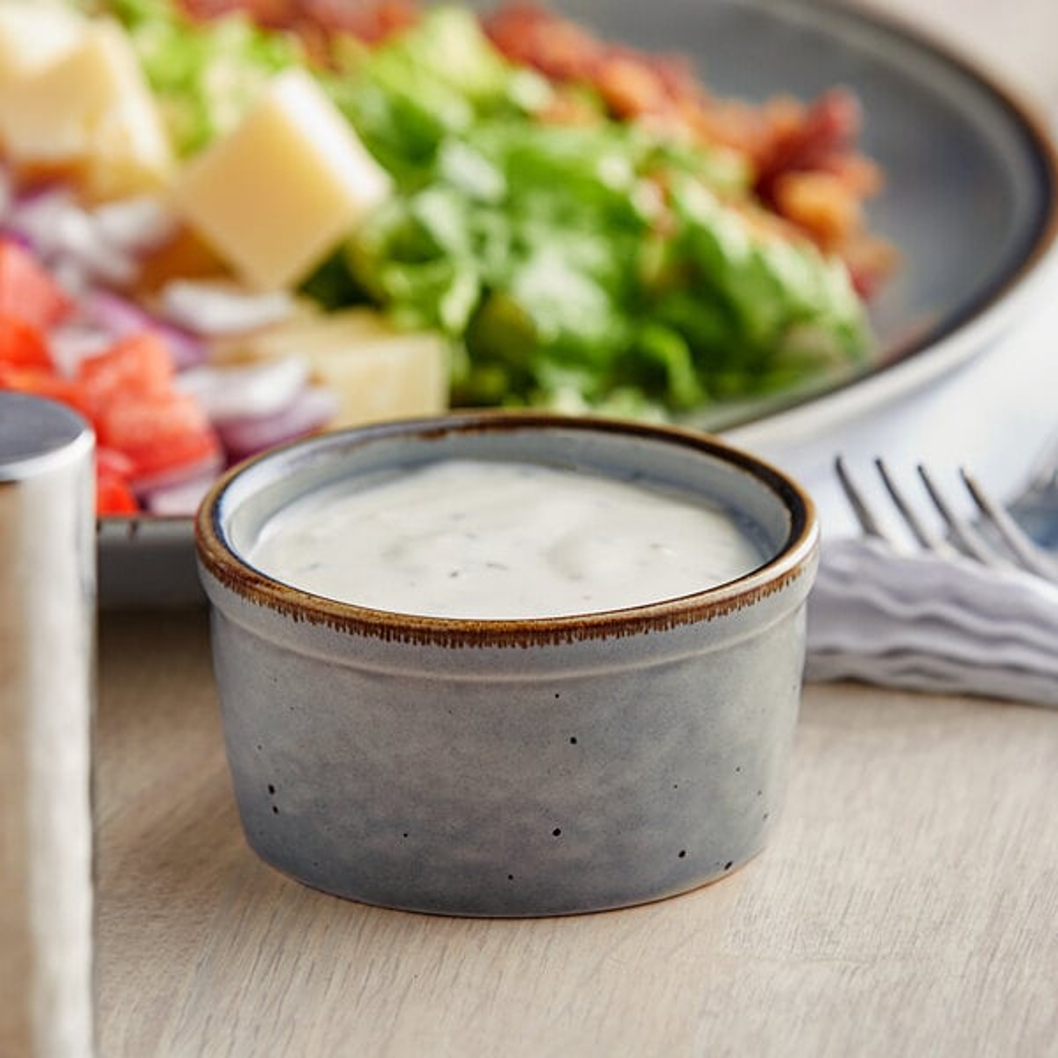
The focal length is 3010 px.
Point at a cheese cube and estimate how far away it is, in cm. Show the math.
Pixel: (362, 364)
Endpoints: (228, 346), (447, 388)
Apparent size = sqrt((447 - 228)^2 + (388 - 346)^2) = 223 px
Physical size ≈ 3.4 cm
Depth = focal length * physical size / apparent size = 3010 * 3.4 / 223 = 45.9 cm
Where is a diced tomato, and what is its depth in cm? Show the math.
Pixel: (157, 432)
Endpoints: (96, 425), (219, 443)
Apparent size = sqrt((219 - 96)^2 + (443 - 425)^2) = 124 px
Physical size ≈ 1.7 cm
Depth = focal length * physical size / apparent size = 3010 * 1.7 / 124 = 41.3 cm
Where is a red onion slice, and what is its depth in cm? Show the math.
Pixel: (223, 307)
Endpoints: (163, 304), (291, 312)
Apparent size = sqrt((291 - 163)^2 + (312 - 304)^2) = 128 px
Physical size ≈ 2.0 cm
Depth = focal length * physical size / apparent size = 3010 * 2.0 / 128 = 47.0 cm
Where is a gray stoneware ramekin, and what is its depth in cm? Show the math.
Pixel: (510, 699)
Endpoints: (224, 704), (796, 688)
Apparent size = sqrt((796 - 224)^2 + (704 - 688)^2) = 572 px
Physical size ≈ 6.2 cm
Depth = focal length * physical size / apparent size = 3010 * 6.2 / 572 = 32.6 cm
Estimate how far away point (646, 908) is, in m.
0.330
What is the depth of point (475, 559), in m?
0.336
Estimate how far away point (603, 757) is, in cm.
32.1
